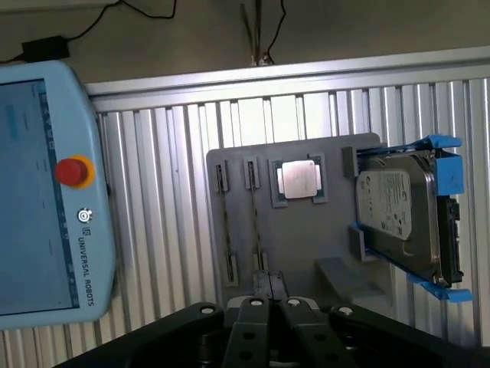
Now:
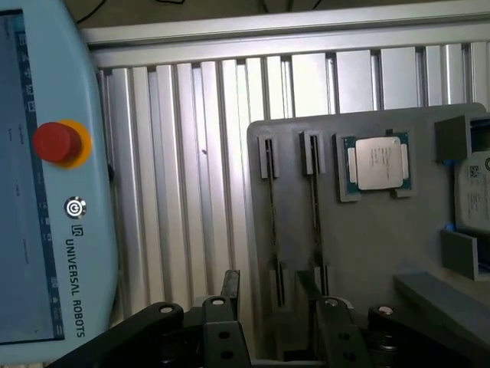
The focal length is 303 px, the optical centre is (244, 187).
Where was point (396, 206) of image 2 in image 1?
[315, 209]
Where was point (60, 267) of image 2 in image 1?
[75, 257]
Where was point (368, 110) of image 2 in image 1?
[292, 140]
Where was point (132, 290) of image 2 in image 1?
[126, 274]
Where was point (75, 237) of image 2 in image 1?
[85, 236]
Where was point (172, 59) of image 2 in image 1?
[151, 105]
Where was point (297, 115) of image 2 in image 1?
[243, 144]
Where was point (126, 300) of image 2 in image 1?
[122, 280]
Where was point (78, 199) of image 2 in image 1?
[86, 209]
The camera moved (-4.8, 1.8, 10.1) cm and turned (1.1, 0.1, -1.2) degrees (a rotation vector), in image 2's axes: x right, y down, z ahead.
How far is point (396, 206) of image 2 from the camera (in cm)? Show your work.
Same point in image 1: (315, 209)
Lens distortion: small
Without the rotation = (315, 209) rotated by (-1.1, -0.1, 1.2) degrees = (314, 216)
Parallax in x = 314 - 396 = -82 px
Pixels from centre = 314 - 244 = 70 px
Depth = (focal length * move right - pixels from centre * move ahead) / parallax = (303 * (-4.8) - 70 * 10.1) / (-82) = (-1454.4 - 707) / (-82) = -2161.4 / (-82) = 26.4 cm
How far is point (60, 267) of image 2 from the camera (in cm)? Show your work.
Same point in image 1: (75, 257)
Lens distortion: small
Without the rotation = (75, 257) rotated by (-1.1, -0.1, 1.2) degrees = (72, 260)
Parallax in x = 72 - 60 = 12 px
Pixels from centre = 72 - 244 = -172 px
Depth = (focal length * move right - pixels from centre * move ahead) / parallax = (303 * (-4.8) - (-172) * 10.1) / 12 = (-1454.4 - (-1737.2)) / 12 = 282.8 / 12 = 23.6 cm
